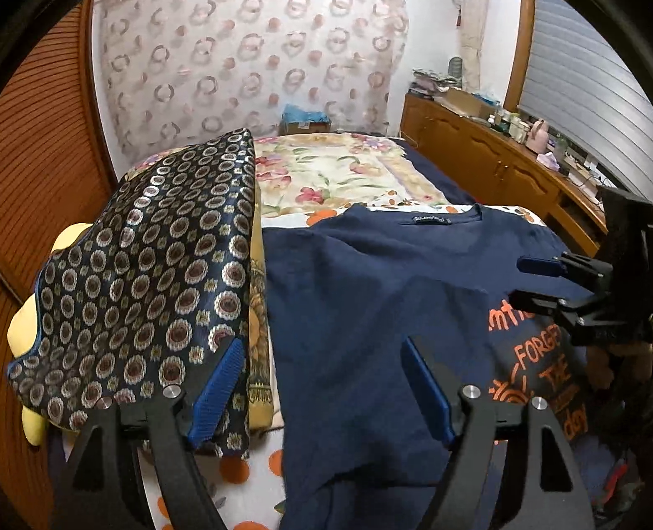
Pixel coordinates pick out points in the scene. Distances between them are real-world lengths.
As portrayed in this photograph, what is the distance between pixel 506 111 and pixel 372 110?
1.017 metres

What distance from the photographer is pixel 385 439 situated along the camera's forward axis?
13.2 centimetres

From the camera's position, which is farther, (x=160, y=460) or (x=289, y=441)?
(x=289, y=441)

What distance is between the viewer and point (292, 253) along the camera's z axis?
0.724 ft

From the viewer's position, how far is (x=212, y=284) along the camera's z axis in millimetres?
125

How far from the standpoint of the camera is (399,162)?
1087 mm

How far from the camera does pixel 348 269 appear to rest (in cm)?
21.1

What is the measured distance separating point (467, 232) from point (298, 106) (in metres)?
1.797

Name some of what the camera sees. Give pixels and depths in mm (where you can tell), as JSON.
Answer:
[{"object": "yellow pillow", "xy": [25, 324]}, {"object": "circle-patterned cushion", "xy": [152, 266], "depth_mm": 136}]

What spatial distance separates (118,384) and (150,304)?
51 millimetres

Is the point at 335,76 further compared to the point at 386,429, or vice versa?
the point at 335,76

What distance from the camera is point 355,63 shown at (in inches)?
56.86

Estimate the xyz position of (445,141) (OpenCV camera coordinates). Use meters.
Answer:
(0.817, -0.865, 1.506)

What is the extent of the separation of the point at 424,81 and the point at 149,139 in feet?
6.835

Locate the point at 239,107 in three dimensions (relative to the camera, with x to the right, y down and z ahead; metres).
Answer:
(-0.610, -1.124, 1.508)

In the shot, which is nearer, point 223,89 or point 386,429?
point 386,429

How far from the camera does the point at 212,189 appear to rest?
0.571 feet

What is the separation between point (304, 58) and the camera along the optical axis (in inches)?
53.92
